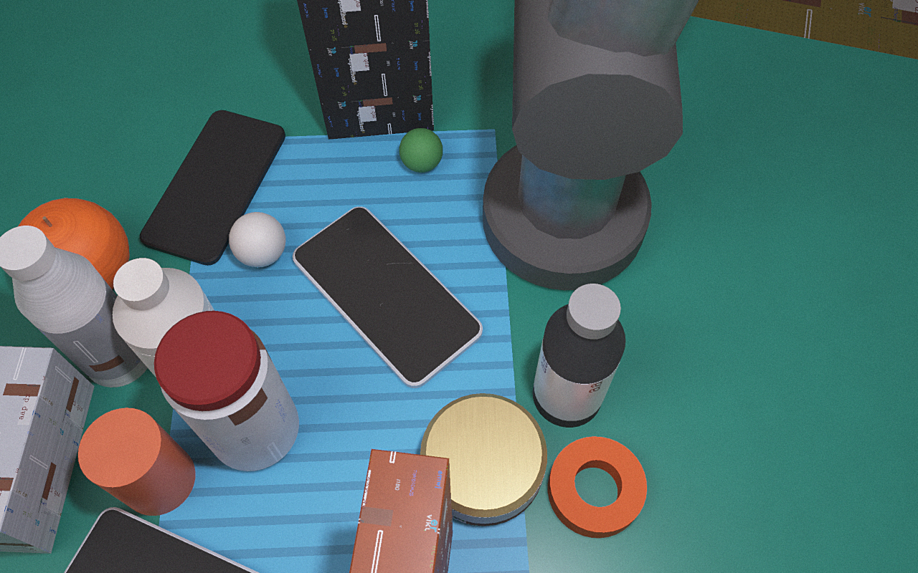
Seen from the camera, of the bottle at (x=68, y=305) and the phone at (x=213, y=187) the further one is the phone.
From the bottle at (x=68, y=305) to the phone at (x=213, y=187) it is twenty centimetres.
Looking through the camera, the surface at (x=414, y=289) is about sixty-five centimetres away.
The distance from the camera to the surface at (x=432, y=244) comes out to sixty-eight centimetres.
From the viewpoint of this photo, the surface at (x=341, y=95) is sixty-eight centimetres away.
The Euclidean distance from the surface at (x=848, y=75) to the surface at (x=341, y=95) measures forty-five centimetres.
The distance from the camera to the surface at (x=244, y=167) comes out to seventy centimetres.
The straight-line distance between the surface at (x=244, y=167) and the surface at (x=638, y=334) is thirty-five centimetres.
